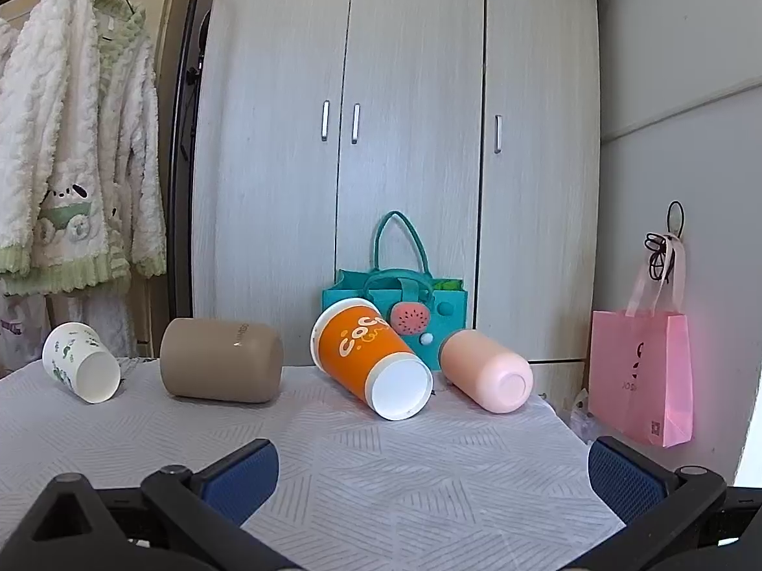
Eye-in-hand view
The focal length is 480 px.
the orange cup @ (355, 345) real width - 6.9 centimeters
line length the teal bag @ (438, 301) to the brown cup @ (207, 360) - 62.7 centimeters
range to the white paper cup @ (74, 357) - 36.4 centimeters
